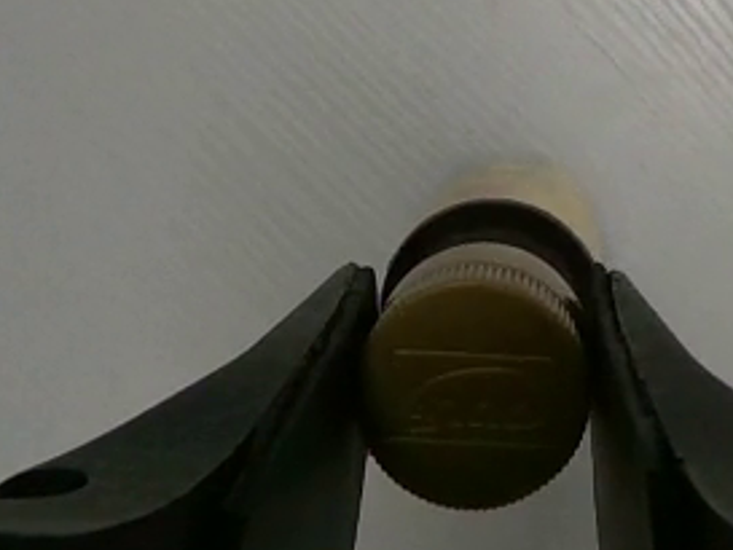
Query: I'd like to know how much farther the surface at (146, 210) is than the surface at (559, 275) from where the camera is.
Result: 17.7 cm
Query: The surface at (130, 162) or the surface at (675, 33): which one is nearer the camera?
Result: the surface at (675, 33)
Query: Can you tell me which is farther away, the surface at (369, 548) or the surface at (428, 296)?
Result: the surface at (369, 548)
